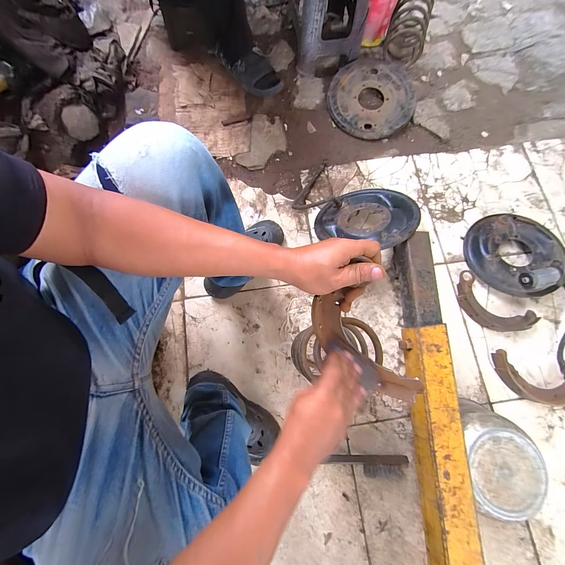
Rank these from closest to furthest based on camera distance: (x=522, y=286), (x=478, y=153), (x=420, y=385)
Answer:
(x=420, y=385) < (x=522, y=286) < (x=478, y=153)

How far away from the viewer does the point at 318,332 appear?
1.194 ft

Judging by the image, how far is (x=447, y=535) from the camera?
44.3 centimetres

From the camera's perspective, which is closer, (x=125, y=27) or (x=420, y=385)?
(x=420, y=385)

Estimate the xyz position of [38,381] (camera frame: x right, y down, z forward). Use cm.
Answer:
(-23.1, 9.3, 22.7)

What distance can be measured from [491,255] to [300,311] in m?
0.583

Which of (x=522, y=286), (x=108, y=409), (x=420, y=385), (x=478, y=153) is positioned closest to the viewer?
(x=108, y=409)

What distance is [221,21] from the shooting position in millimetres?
727

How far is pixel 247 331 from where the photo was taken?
2.258 feet

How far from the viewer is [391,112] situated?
32.88 inches

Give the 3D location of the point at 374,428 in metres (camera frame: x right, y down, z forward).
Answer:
(0.243, 0.385, 0.636)

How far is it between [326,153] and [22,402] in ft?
2.966

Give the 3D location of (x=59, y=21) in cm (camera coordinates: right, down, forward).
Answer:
(-67.9, -79.4, 73.2)

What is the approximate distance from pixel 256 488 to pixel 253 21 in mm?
1460

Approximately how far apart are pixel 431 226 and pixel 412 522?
0.810 meters

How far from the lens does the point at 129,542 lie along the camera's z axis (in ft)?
0.828

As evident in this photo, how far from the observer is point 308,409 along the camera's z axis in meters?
0.302

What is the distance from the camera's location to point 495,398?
0.647 metres

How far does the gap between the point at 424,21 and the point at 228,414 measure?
135.8 cm

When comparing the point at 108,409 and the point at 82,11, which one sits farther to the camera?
the point at 82,11

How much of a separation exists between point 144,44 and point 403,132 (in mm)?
989

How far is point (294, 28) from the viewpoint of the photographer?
978mm

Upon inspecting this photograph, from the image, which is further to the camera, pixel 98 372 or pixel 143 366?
pixel 143 366
